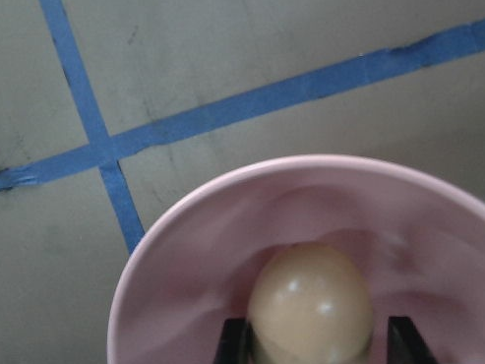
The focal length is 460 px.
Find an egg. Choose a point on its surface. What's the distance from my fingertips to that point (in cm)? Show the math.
Where the fingertips would meet: pixel (316, 344), depth ≈ 16.0 cm
Egg: pixel (310, 309), depth ≈ 14.4 cm
Ahead = object depth - fingertip depth = 14.4 - 16.0 = -1.6 cm
Right of the fingertips ≈ -0.3 cm
Down from the fingertips ≈ -1.7 cm
Distance = √(ahead² + right² + down²) = √((-1.6)² + (-0.3)² + (-1.7)²) = 2.4 cm
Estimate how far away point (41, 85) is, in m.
0.192
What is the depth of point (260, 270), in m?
0.170
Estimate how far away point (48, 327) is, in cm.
21.6
